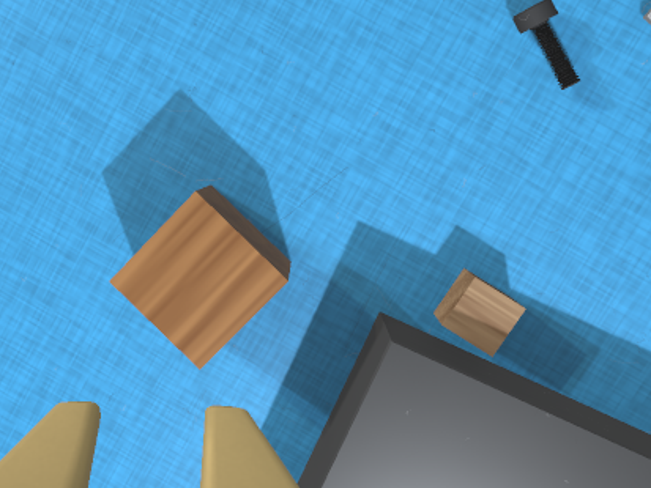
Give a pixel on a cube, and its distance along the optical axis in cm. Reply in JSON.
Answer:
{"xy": [478, 312], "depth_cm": 31.3}

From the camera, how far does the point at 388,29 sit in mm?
321

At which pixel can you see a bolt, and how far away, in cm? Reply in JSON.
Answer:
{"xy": [547, 40], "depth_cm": 31.3}

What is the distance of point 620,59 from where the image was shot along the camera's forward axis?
32.5cm

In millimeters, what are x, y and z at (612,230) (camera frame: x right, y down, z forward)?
(112, -6, 333)

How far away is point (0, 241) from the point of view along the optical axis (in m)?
0.328

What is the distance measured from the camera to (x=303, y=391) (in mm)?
339

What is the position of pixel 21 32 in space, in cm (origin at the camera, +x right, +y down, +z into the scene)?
(-12.7, -8.8, 31.7)

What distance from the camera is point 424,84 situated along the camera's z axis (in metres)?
0.324

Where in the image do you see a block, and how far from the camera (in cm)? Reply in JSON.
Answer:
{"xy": [204, 274], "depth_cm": 28.5}

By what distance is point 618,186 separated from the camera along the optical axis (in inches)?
13.03

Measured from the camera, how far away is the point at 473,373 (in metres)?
0.295

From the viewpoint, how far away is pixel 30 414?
338 millimetres
